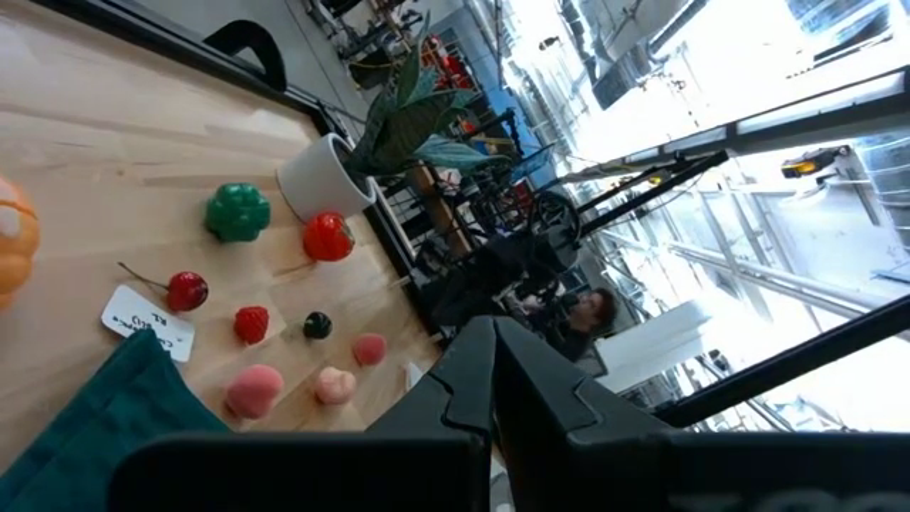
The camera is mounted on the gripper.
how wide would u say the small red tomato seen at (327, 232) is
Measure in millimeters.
52 millimeters.

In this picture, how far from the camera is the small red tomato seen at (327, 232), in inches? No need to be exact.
19 inches.

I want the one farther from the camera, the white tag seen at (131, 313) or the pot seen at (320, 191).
The pot.

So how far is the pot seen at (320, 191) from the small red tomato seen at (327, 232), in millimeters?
55 millimeters.

